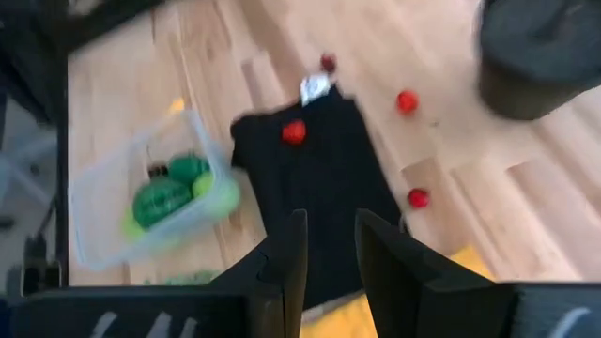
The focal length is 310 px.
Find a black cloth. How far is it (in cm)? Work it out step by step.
Location: (320, 176)
Opposite edges: (285, 109), (357, 290)
Size in the image = √((357 − 285)² + (290 − 109)²) = 195 px
Real size ≈ 22.7 cm
Distance = focal length × real size ÷ size in the image = 310 × 22.7 ÷ 195 = 36.1 cm
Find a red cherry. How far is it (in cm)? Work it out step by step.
Location: (408, 101)
Opposite edges: (407, 90), (407, 115)
Size in the image = 115 − 90 = 25 px
Real size ≈ 2.7 cm
Distance = focal length × real size ÷ size in the image = 310 × 2.7 ÷ 25 = 33.5 cm
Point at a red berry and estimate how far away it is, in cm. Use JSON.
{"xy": [295, 130], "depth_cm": 36.2}
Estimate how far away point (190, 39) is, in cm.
50.4
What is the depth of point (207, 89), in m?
0.45
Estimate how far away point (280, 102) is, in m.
0.41
